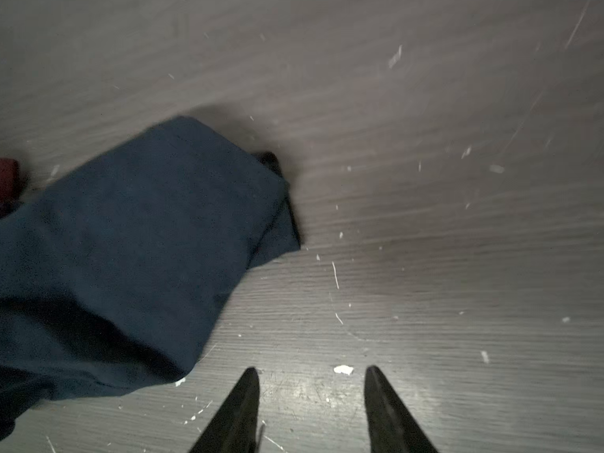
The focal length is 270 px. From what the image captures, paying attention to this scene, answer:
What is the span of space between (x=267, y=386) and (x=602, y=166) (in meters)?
0.230

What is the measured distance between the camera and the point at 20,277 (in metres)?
0.218

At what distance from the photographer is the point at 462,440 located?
0.465ft

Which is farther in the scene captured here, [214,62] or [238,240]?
[214,62]

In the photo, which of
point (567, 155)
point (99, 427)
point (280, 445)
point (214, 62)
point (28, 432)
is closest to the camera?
point (567, 155)

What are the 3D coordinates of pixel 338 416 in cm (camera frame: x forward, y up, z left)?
(17.0, -11.5, -2.4)

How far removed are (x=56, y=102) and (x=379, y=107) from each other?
34.9 centimetres

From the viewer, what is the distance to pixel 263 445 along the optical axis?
0.626 feet

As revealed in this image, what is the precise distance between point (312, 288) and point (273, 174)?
0.077 metres

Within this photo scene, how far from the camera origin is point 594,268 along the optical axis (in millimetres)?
122

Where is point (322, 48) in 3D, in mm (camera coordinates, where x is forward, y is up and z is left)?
(184, 116, -15)

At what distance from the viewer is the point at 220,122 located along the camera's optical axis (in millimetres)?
216

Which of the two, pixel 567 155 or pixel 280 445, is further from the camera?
pixel 280 445

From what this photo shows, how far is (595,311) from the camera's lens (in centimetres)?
12.1

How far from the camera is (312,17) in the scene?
18.8 cm

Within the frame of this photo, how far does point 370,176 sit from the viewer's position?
16.7cm

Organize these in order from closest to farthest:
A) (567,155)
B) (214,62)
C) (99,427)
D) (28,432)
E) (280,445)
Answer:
(567,155), (280,445), (214,62), (99,427), (28,432)

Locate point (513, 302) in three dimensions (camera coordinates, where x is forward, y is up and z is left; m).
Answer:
(0.134, -0.038, -0.114)

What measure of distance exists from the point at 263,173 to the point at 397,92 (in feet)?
0.321

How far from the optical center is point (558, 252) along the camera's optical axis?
12.7 cm

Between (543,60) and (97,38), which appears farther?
(97,38)

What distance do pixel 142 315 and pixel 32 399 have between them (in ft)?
0.570

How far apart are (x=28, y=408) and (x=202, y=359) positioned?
21.9 centimetres
